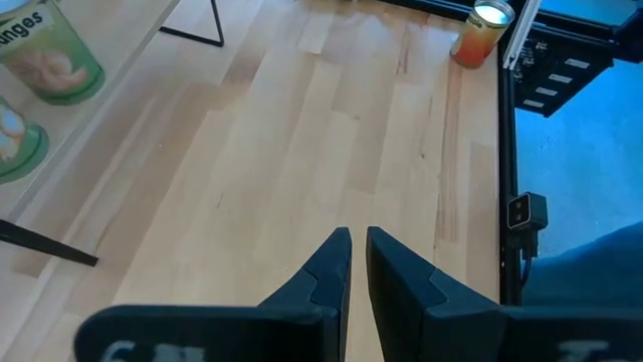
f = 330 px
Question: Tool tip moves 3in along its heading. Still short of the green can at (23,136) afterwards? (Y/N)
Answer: Y

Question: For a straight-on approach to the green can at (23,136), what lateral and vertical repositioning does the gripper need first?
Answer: left 10.6in; up 0.0in

